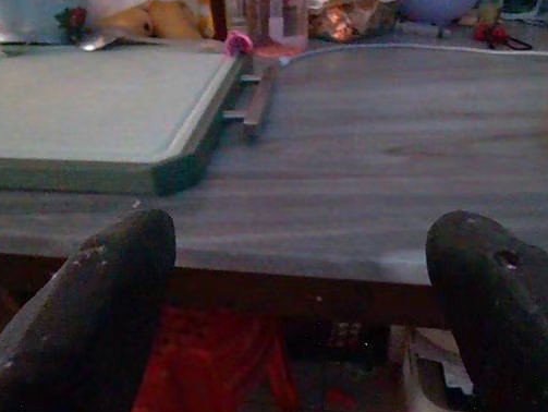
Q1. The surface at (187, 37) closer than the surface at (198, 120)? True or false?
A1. False

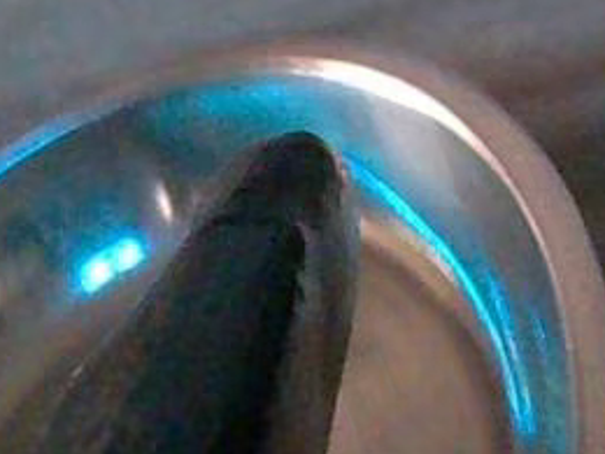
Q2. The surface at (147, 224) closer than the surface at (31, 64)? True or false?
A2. True

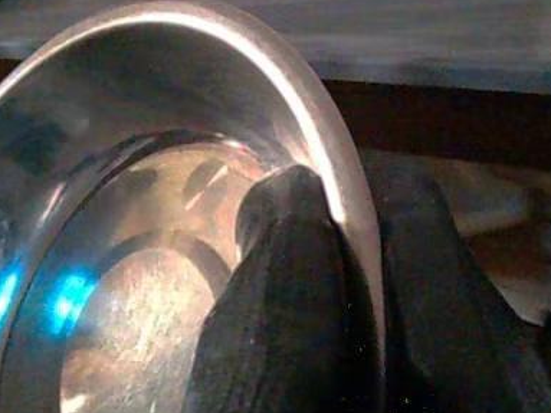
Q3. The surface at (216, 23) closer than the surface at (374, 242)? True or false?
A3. False

